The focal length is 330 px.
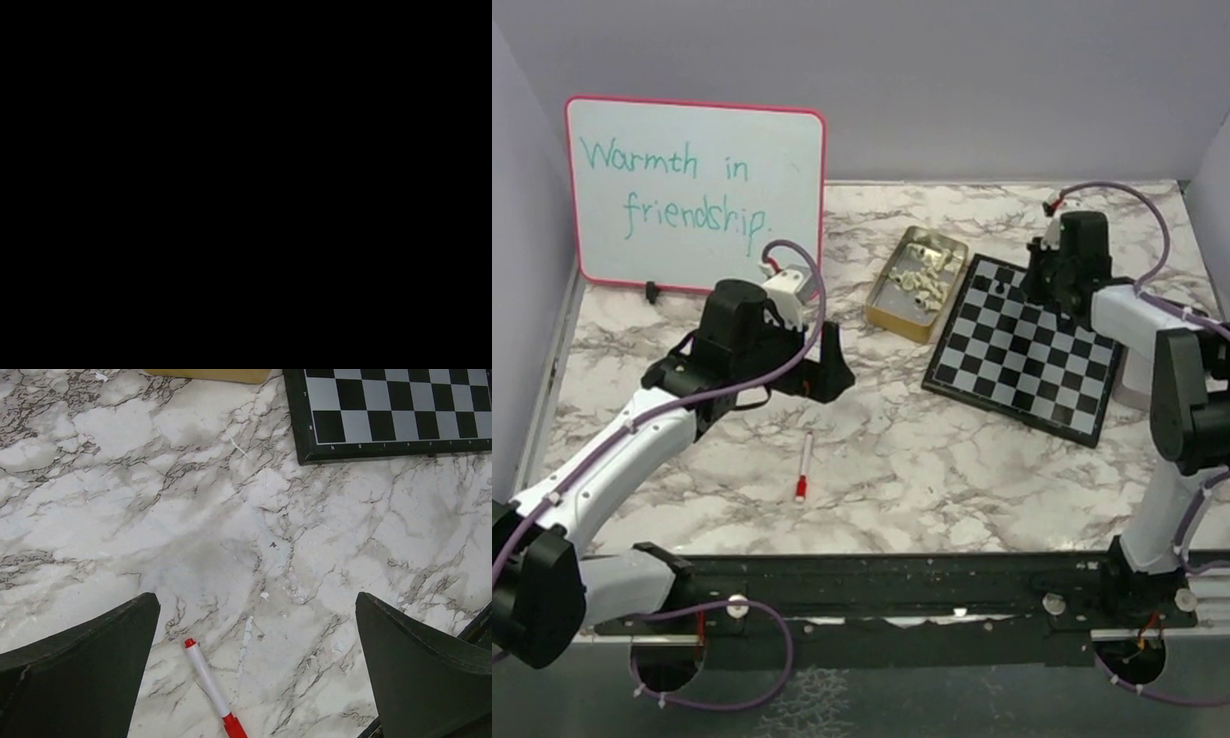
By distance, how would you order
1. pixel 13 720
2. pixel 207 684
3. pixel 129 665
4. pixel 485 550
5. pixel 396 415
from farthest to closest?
pixel 485 550 → pixel 396 415 → pixel 207 684 → pixel 129 665 → pixel 13 720

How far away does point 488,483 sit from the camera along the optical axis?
399 millimetres

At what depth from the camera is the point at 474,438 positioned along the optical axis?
14.66 inches

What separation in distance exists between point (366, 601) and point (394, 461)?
279 mm

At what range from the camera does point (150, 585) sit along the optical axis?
0.275 m

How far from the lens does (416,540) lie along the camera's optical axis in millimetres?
358

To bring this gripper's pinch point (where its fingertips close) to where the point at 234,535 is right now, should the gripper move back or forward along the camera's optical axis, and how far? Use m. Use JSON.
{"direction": "forward", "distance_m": 0.149}

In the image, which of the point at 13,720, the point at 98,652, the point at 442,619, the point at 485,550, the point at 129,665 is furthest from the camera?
the point at 485,550

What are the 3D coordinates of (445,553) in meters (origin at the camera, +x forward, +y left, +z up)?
(0.370, -0.232, 0.000)

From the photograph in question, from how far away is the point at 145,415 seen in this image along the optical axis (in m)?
0.281

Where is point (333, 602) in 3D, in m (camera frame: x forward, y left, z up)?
(0.323, -0.087, -0.048)

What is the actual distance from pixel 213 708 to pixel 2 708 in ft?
0.794

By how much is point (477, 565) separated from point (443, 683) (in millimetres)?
395

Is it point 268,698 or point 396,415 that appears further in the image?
point 396,415

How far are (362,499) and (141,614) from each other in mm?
274

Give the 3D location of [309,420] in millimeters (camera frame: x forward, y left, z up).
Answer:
(307, -59, 124)

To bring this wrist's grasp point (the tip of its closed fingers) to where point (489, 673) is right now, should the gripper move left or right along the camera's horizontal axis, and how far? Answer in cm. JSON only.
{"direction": "right", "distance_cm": 4.0}

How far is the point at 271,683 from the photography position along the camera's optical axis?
11.80 inches

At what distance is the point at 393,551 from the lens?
1.141 feet

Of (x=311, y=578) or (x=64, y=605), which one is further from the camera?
(x=311, y=578)

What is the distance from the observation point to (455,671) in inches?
2.60

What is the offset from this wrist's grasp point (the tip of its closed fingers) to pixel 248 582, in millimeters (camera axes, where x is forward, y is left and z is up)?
(150, 2, -5)

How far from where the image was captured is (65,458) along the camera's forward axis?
10.33 inches

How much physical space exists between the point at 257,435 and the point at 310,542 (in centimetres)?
11.1

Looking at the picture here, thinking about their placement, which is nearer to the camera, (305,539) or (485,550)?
(305,539)

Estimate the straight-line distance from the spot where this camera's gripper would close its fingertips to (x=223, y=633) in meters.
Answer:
0.151

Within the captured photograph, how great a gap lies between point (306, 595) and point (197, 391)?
208 millimetres
